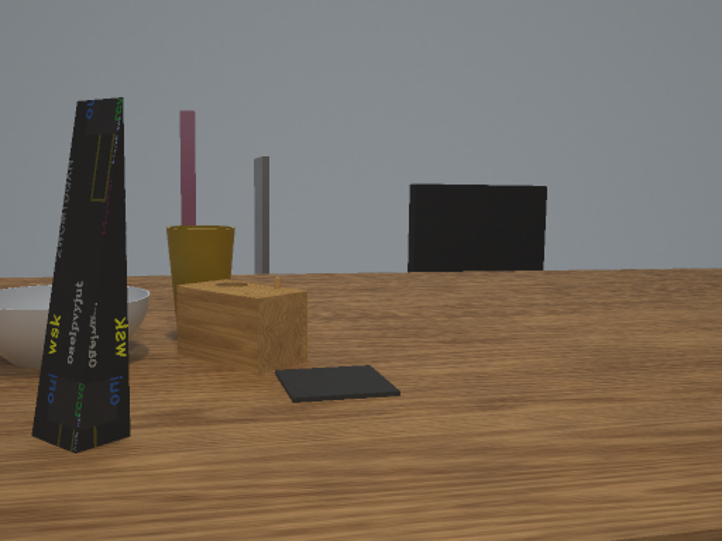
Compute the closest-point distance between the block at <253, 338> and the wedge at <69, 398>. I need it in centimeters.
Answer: 15.6 cm
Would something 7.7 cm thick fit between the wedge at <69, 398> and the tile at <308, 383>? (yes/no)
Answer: Yes
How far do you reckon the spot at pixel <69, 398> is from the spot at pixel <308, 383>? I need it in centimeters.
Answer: 18.7 cm
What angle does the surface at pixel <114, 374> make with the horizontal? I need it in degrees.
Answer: 90 degrees
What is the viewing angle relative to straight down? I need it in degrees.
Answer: 83 degrees
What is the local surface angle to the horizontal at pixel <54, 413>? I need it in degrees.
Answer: 80 degrees
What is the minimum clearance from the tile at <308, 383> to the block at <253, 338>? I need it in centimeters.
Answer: 1.0 cm
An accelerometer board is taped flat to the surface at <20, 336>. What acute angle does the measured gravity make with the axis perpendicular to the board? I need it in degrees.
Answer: 65 degrees
